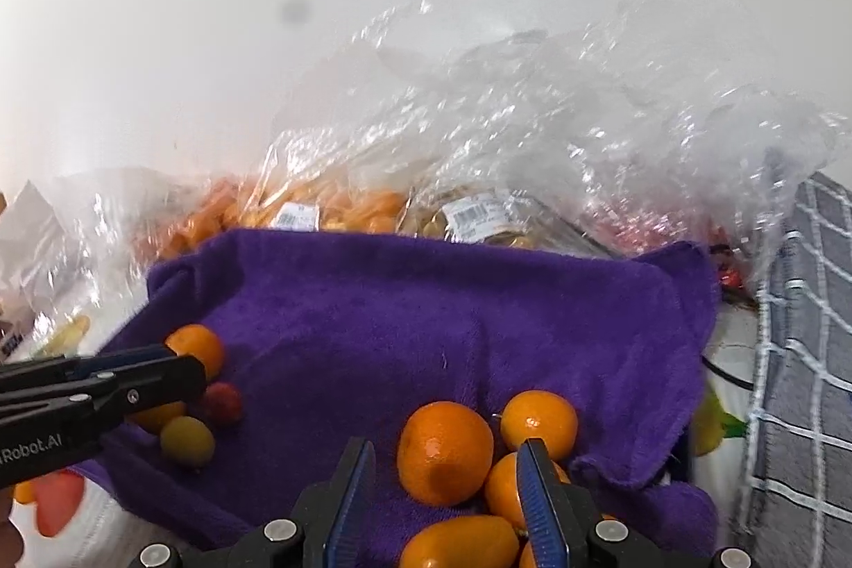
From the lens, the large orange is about 153 millimetres away.
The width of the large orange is 37 millimetres.
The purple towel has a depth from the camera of 259 millimetres.
